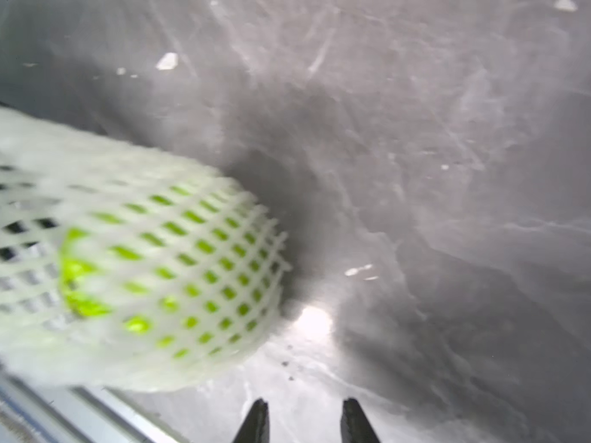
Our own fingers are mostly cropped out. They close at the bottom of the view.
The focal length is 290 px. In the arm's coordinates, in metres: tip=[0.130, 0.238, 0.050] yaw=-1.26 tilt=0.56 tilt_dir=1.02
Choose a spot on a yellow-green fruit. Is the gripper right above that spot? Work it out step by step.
Yellow-green fruit: at (76, 275)
Spot straight below the gripper: (333, 362)
Offset right in the picture: about -0.050 m
Offset up in the picture: about 0.045 m
Picture right, in the arm's axes = (cos(yaw), sin(yaw)) = (cos(-1.26), sin(-1.26)) = (0.306, -0.952)
Picture up, in the arm's axes = (-sin(yaw), cos(yaw)) = (0.952, 0.306)
Move = offset right * picture right + offset up * picture up = -0.050 * (0.306, -0.952) + 0.045 * (0.952, 0.306) = (0.028, 0.061) m
New position = tip + move = (0.130, 0.238) + (0.028, 0.061) = (0.158, 0.299) m
Length of the move = sqrt(0.028^2 + 0.061^2) = 0.067 m
Lined up (within 0.02 m)? 0.067 >= 0.02, so no
